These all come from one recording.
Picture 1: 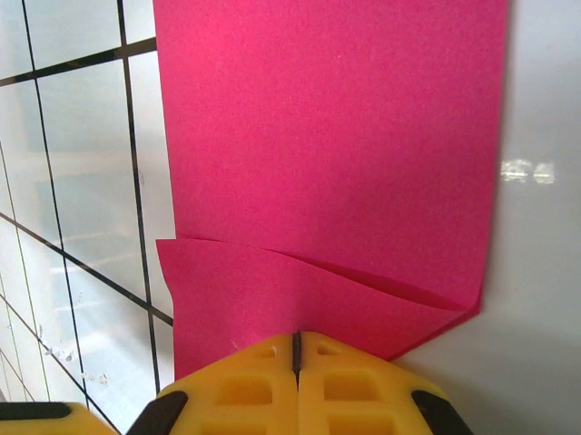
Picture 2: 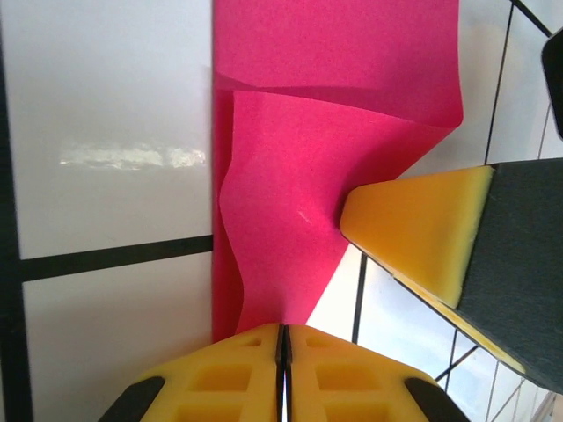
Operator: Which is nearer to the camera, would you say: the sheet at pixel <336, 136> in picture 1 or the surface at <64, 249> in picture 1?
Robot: The sheet at pixel <336, 136> in picture 1 is nearer.
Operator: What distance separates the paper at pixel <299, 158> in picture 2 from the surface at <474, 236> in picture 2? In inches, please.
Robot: 1.8 inches or so.
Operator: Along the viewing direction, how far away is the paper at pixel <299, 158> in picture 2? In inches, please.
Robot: Roughly 3.6 inches.
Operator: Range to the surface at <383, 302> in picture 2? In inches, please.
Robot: I'd say 5.5 inches.
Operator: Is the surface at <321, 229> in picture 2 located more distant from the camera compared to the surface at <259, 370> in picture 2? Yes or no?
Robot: yes
